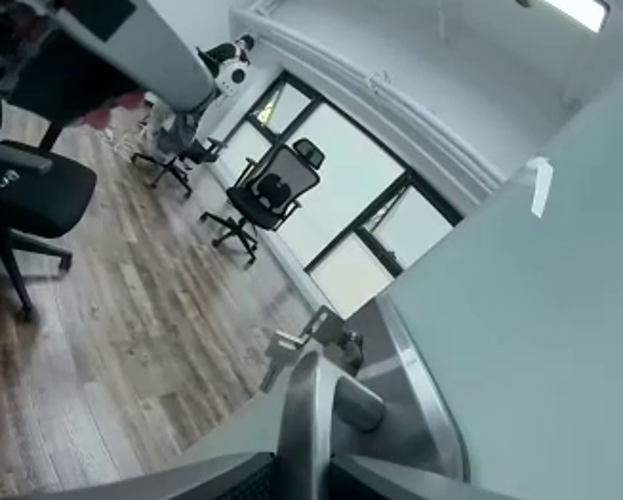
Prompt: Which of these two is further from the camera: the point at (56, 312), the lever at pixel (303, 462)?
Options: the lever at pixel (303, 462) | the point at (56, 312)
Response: the point at (56, 312)

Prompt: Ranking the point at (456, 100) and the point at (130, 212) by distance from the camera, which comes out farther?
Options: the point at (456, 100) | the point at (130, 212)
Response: the point at (456, 100)

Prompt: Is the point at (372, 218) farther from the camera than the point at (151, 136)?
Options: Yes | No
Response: Yes

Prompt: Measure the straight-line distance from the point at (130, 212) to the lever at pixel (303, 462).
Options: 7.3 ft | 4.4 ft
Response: 7.3 ft

